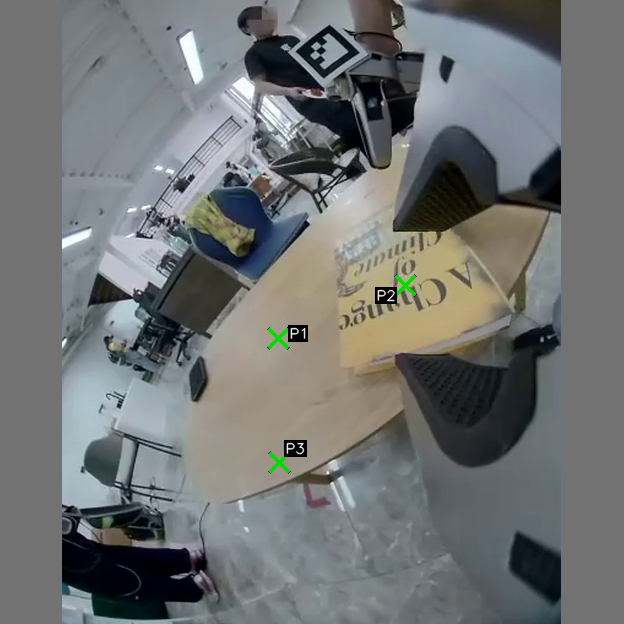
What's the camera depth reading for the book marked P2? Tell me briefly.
Maybe 17.9 centimetres.
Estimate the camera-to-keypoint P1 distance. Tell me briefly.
Close to 33.4 centimetres.
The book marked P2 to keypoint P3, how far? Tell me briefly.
Approximately 26.1 centimetres.
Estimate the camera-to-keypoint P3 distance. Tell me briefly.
20.2 centimetres from the camera.
